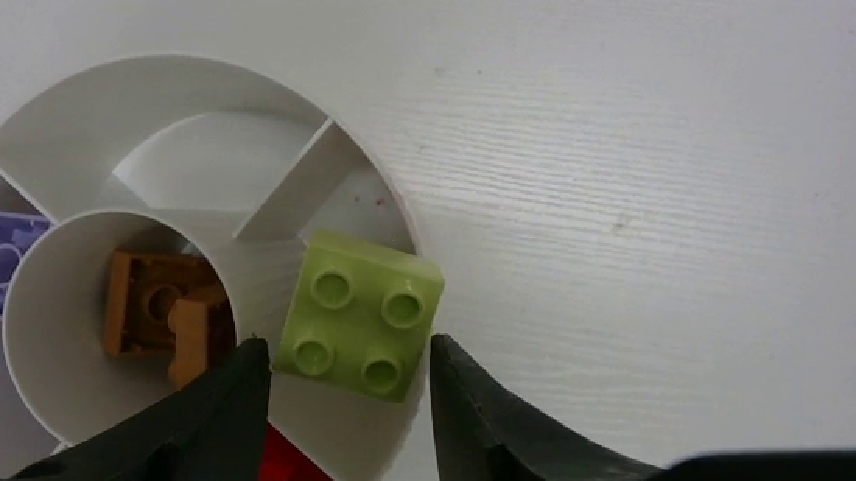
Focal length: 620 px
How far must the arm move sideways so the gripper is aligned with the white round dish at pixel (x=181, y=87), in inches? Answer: 2 inches to the left
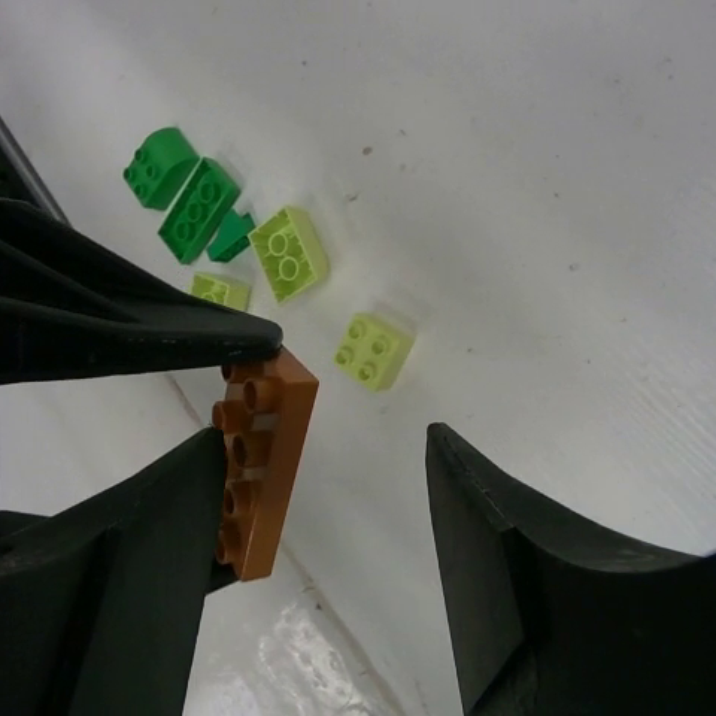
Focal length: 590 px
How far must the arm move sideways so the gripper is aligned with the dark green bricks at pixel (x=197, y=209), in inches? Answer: 4 inches to the left
